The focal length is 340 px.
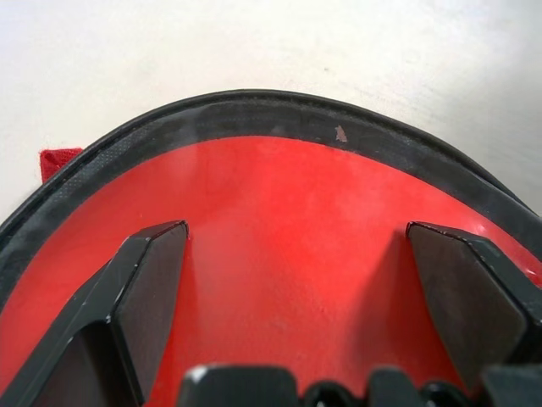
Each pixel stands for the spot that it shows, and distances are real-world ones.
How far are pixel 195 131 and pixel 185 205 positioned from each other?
0.031 m

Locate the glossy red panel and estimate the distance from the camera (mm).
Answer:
(288, 194), 114 mm

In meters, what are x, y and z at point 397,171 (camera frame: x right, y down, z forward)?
(0.045, -0.012, 0.119)

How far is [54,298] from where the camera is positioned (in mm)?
95

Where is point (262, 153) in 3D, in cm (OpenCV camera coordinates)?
(-0.3, -1.9, 12.1)

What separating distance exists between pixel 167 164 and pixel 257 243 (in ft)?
0.143

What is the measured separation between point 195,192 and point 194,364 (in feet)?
0.173

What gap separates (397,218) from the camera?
4.46 inches

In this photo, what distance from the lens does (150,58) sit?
155 millimetres

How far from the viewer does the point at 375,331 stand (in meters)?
0.092

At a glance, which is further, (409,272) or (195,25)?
(195,25)

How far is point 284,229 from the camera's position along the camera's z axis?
4.22 inches

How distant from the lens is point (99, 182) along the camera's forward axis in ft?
0.365

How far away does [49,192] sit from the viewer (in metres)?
0.106

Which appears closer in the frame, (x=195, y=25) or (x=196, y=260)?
(x=196, y=260)

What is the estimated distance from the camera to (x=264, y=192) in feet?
0.372

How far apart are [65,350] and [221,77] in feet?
0.422

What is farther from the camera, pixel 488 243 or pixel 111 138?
pixel 111 138
